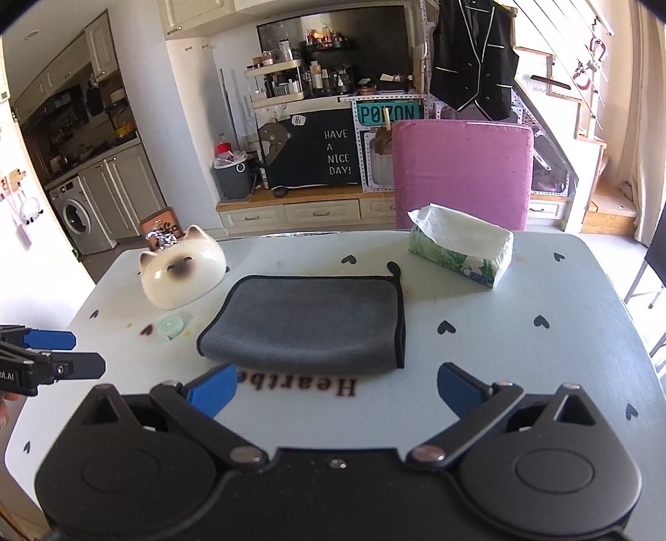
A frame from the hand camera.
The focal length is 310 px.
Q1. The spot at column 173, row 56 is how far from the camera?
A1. 1.273m from the camera.

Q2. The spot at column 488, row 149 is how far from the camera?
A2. 1.305m from the camera.

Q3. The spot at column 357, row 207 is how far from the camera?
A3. 1.888m from the camera.

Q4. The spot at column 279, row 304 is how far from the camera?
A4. 0.495m from the camera.

